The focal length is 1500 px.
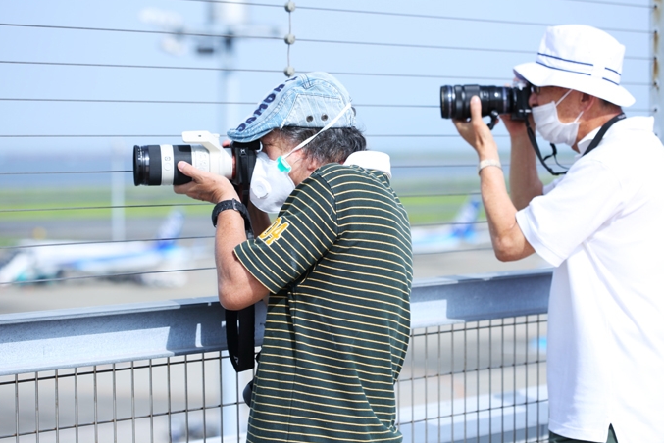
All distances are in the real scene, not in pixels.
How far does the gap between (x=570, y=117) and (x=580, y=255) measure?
574 mm

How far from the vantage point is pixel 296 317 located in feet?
10.9

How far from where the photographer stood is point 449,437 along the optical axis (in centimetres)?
594

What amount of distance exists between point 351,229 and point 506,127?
78.3 inches

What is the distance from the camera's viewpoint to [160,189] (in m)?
76.0

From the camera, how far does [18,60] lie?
4198 millimetres

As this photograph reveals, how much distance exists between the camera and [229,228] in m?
3.50

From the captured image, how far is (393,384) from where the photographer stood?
3.56m

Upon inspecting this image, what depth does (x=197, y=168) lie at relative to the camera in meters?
3.79

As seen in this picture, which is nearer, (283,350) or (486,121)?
(283,350)

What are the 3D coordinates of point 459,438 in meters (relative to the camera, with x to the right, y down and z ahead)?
(0.51, 0.87, 5.99)

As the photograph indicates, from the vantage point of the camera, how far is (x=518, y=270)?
5.43 meters

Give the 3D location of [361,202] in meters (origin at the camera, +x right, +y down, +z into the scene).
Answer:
(0.07, -0.04, 3.31)

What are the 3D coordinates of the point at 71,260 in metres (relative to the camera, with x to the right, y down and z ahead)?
(-6.38, 0.95, 36.60)

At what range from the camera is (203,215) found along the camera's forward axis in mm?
70655

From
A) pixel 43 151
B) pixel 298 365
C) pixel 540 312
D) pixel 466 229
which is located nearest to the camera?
pixel 298 365

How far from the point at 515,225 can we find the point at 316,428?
128 centimetres

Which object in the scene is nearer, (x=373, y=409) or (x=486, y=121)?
(x=373, y=409)

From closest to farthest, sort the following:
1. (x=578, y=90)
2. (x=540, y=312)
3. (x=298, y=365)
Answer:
(x=298, y=365) → (x=578, y=90) → (x=540, y=312)

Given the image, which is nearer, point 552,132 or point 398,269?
point 398,269

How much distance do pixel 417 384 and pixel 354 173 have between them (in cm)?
993

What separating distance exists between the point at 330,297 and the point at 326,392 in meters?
0.21

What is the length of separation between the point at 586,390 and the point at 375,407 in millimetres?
1024
